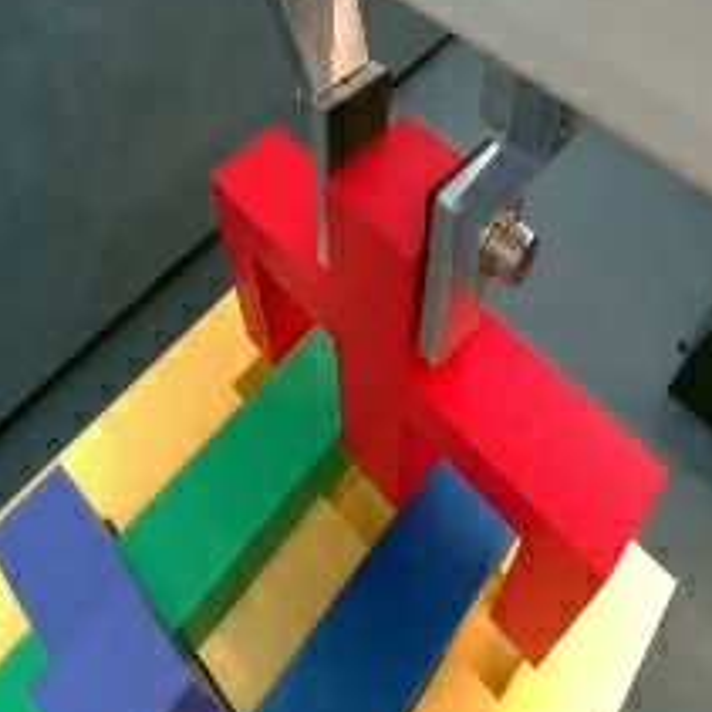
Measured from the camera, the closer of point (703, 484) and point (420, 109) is point (703, 484).
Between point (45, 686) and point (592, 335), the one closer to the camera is point (45, 686).
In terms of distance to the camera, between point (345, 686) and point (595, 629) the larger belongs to point (595, 629).
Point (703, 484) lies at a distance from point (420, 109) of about 0.292 metres.
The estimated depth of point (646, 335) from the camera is 0.340 metres.
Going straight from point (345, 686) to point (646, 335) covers 0.271 metres.
